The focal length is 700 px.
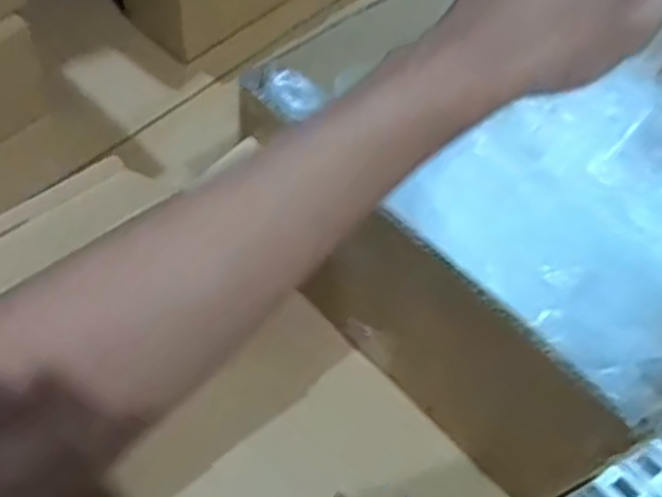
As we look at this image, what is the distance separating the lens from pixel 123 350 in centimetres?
25.8

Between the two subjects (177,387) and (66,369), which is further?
(177,387)

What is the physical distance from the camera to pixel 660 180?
0.560m

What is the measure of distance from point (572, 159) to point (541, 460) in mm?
223

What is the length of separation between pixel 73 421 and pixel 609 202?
422mm

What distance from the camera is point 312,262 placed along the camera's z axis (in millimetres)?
302

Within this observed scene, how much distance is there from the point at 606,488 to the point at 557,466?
0.139 feet

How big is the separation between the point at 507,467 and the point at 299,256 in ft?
0.849

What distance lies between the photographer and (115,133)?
60.7 centimetres

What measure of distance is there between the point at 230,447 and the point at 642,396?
246mm

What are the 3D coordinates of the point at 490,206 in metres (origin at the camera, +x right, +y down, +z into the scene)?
(0.101, -0.026, 0.494)

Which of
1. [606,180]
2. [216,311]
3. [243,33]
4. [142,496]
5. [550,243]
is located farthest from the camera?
[243,33]

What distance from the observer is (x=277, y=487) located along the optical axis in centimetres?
45.2

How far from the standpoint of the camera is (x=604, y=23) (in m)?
0.310

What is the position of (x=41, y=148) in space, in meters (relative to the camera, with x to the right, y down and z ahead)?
(-0.252, -0.088, 0.592)

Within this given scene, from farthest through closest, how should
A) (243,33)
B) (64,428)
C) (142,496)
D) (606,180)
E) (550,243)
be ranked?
1. (243,33)
2. (606,180)
3. (550,243)
4. (142,496)
5. (64,428)

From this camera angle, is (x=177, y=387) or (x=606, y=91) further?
(x=606, y=91)

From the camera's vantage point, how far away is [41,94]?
596 mm

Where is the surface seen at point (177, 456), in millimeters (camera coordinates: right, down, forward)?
(-103, 140, 450)

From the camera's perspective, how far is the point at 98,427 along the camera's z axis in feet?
0.838

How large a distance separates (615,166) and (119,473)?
41.5cm

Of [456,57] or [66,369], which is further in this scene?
[456,57]

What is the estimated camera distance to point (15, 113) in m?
0.586
